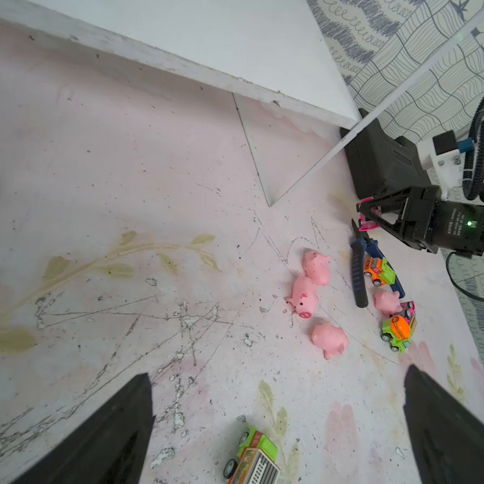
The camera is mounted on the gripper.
Best lateral move for the gripper to clear the green car at [397, 331]: left.
With respect to the fingertips, the orange car at [378, 270] shows up on the right side of the frame.
